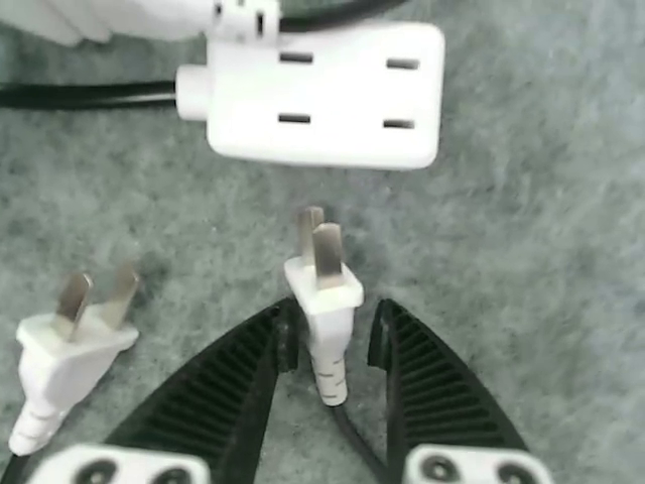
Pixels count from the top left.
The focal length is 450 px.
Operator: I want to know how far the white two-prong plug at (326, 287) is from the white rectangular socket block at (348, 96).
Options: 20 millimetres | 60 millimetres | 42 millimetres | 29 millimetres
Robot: 42 millimetres
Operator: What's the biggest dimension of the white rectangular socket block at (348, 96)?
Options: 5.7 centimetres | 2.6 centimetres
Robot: 5.7 centimetres
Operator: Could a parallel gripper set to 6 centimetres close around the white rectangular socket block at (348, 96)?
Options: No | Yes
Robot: Yes
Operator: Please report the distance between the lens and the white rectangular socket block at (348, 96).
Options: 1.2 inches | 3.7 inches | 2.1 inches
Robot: 3.7 inches
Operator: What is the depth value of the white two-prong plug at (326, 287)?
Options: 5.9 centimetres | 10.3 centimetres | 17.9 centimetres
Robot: 10.3 centimetres
